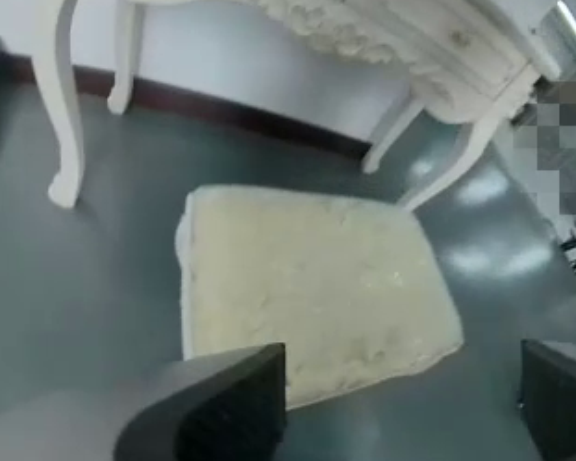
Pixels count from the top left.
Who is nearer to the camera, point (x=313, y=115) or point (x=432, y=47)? point (x=432, y=47)
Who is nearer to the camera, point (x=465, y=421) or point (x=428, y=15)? point (x=428, y=15)
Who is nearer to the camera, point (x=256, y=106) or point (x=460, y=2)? point (x=460, y=2)
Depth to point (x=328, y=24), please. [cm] 38.8 cm
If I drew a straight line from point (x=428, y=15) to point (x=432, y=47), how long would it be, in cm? 5.9 cm
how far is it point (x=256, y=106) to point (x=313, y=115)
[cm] 21.2 cm
